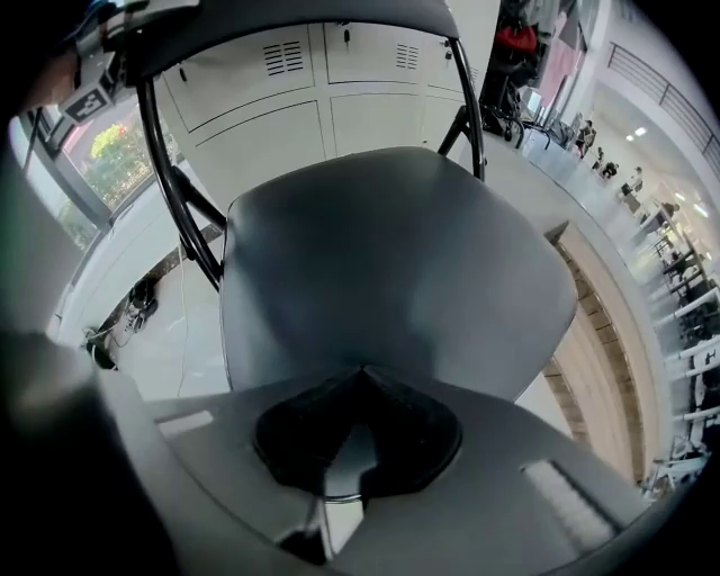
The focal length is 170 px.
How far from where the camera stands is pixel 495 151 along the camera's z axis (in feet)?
2.373

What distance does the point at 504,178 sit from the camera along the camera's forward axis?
0.775m

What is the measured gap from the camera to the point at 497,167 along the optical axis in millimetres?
774
